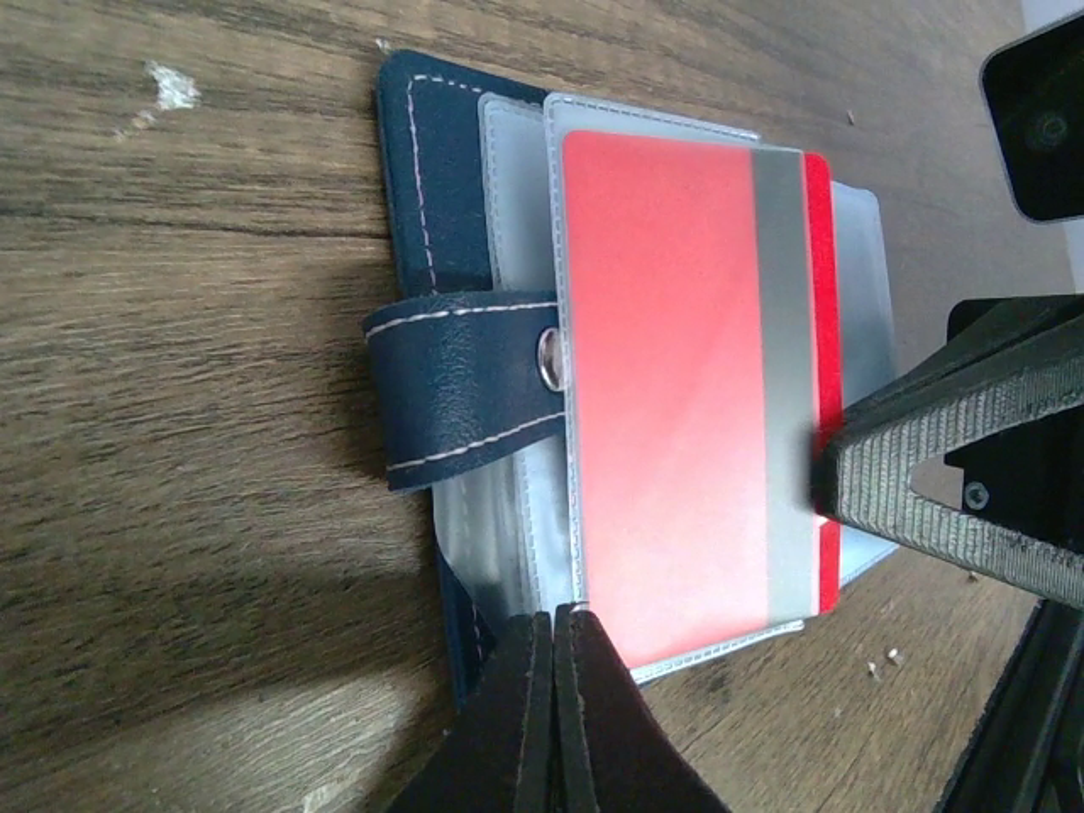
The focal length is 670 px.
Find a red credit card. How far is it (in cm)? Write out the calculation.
Pixel: (702, 270)
Opposite edges: (695, 142), (712, 645)
Span in pixels = sqrt((712 - 695)^2 + (645 - 142)^2) = 503 px
Physical span ≈ 8.2 cm
Distance = focal length * physical span / span in pixels = 670 * 8.2 / 503 = 10.9 cm
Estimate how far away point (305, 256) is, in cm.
8.6
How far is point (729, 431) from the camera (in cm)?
11.1
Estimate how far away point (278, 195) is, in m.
0.084
